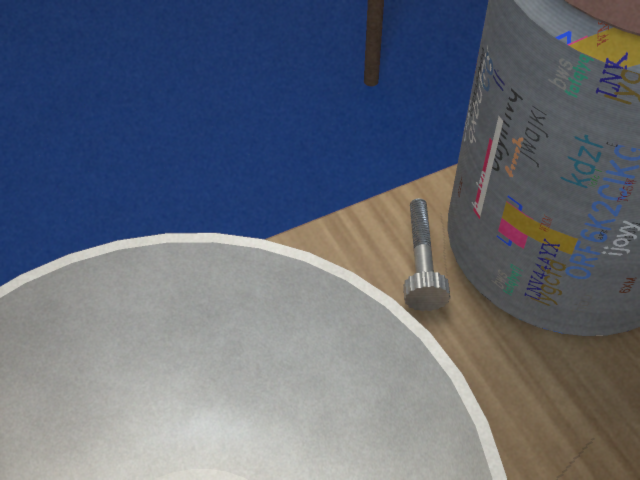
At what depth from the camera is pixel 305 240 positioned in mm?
278

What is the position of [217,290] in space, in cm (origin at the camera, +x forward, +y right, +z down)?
(21.9, -2.8, 1.4)

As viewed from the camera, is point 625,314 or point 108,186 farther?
point 108,186

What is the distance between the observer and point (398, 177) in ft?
4.514

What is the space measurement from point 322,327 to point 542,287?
67 mm

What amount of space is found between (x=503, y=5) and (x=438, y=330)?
10.6cm

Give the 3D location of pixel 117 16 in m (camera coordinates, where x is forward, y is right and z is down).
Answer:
(1.646, -0.411, -0.453)

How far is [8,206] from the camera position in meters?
1.341

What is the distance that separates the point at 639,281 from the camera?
0.737 feet

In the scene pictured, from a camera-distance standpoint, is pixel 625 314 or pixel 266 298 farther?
pixel 625 314

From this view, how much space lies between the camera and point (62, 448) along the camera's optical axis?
218 mm

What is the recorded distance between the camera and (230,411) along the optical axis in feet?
0.749

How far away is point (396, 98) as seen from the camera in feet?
4.904

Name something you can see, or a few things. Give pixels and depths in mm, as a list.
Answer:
- bolt (424, 282): 249 mm

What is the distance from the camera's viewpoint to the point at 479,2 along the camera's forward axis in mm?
1669

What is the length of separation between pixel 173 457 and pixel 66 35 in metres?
1.532

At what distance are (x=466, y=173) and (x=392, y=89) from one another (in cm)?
130.0

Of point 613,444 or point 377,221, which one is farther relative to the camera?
point 377,221
